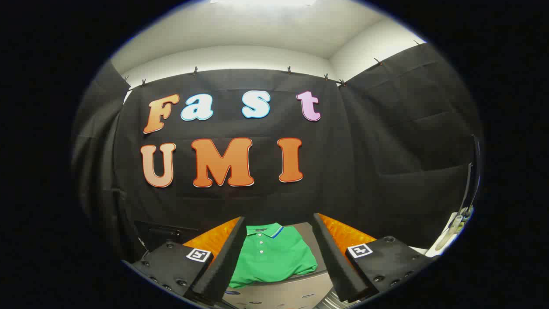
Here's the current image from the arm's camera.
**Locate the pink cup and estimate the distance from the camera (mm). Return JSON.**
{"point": null, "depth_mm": null}

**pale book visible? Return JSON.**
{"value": false}

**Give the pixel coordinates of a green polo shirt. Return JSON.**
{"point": [274, 257]}

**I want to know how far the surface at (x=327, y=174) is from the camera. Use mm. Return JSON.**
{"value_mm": 938}

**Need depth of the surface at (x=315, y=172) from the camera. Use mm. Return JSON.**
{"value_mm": 931}

